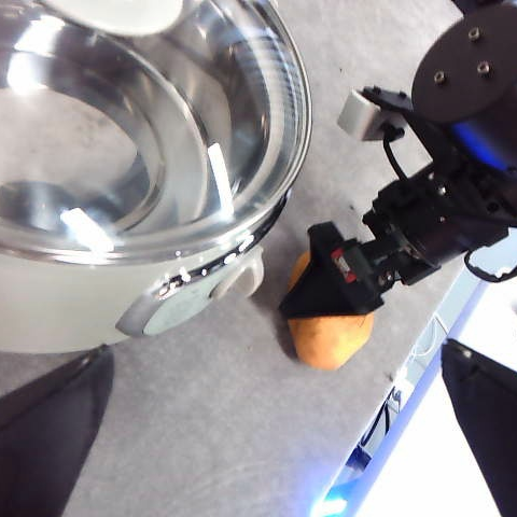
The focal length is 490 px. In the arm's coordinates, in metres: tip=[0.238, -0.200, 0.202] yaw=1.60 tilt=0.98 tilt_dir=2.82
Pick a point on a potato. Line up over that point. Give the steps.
Potato: pixel (325, 329)
Where the gripper would land: (125, 459)
Offset right in the image ≈ 0.119 m
Offset up in the image ≈ 0.090 m
Image right, in the arm's axes = (cos(yaw), sin(yaw)) = (cos(1.60), sin(1.60)) = (-0.029, 1.000)
Image up, in the arm's axes = (-sin(yaw), cos(yaw)) = (-1.000, -0.029)
Move = offset right * image right + offset up * image up = 0.119 * (-0.029, 1.000) + 0.090 * (-1.000, -0.029) = (-0.093, 0.116) m
Target = tip + move = (0.238, -0.200) + (-0.093, 0.116) = (0.145, -0.084) m
Distance to move = sqrt((-0.093)^2 + 0.116^2) = 0.149 m
Lined up already (within 0.02 m)? 0.149 >= 0.02, so no
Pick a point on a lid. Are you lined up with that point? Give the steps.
Lid: pixel (121, 119)
Where the gripper would land: (125, 459)
Offset right in the image ≈ -0.044 m
Offset up in the image ≈ 0.215 m
Image right, in the arm's axes = (cos(yaw), sin(yaw)) = (cos(1.60), sin(1.60)) = (-0.029, 1.000)
Image up, in the arm's axes = (-sin(yaw), cos(yaw)) = (-1.000, -0.029)
Move = offset right * image right + offset up * image up = -0.044 * (-0.029, 1.000) + 0.215 * (-1.000, -0.029) = (-0.214, -0.050) m
Target = tip + move = (0.238, -0.200) + (-0.214, -0.050) = (0.024, -0.250) m
Distance to move = sqrt((-0.214)^2 + (-0.050)^2) = 0.220 m
Lined up (within 0.02 m)? 0.220 >= 0.02, so no
